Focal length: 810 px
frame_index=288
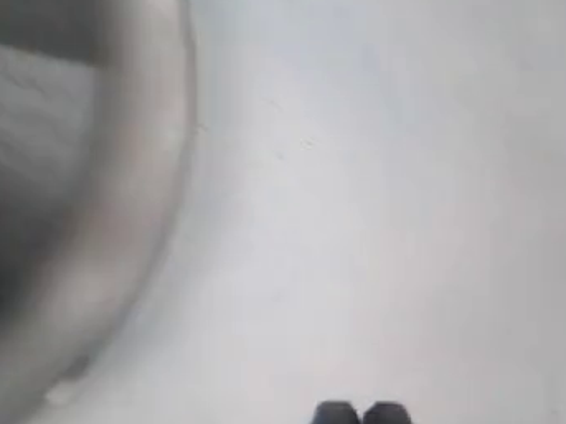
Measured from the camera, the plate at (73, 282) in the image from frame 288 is 9.3 inches away.
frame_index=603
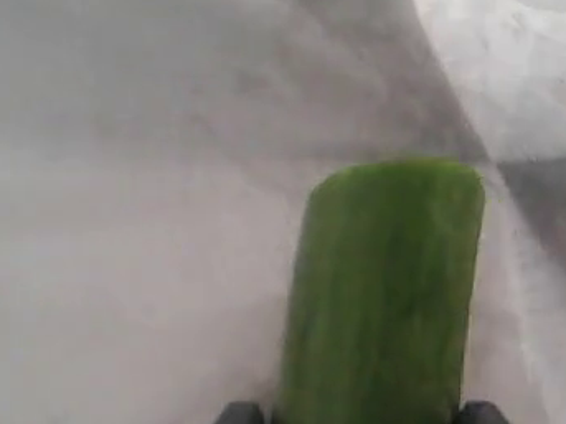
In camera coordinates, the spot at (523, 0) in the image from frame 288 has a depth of 20.6 inches.
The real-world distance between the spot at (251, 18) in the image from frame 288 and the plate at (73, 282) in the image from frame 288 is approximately 5.4 inches.
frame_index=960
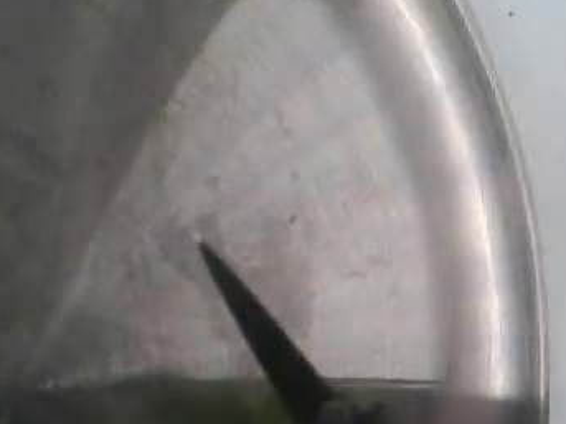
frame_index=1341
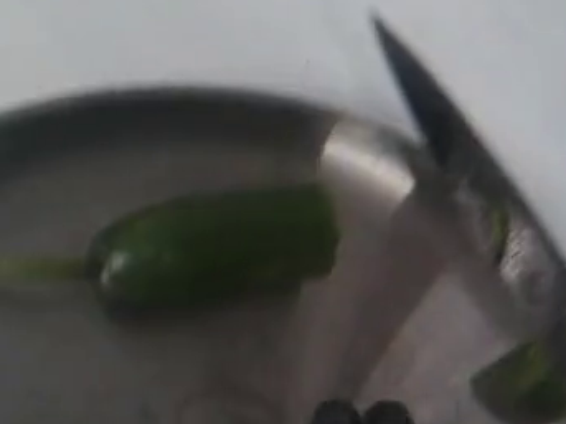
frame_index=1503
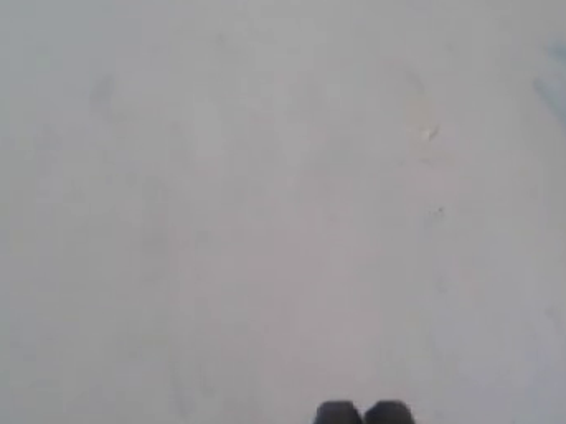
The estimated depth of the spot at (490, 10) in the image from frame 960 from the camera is 8.8 inches.
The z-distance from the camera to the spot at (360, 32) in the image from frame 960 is 7.5 inches.
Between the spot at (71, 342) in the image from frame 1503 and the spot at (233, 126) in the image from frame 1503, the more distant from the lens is the spot at (233, 126) in the image from frame 1503.
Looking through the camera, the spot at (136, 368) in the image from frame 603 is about 5.5 inches away.
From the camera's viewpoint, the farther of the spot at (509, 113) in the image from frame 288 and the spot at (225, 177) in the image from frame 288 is the spot at (509, 113) in the image from frame 288.
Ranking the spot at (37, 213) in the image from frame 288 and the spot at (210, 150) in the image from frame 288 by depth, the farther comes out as the spot at (210, 150) in the image from frame 288.
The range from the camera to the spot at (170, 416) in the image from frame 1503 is 9.4 inches.
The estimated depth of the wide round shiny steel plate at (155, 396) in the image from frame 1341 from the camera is 8.2 inches.
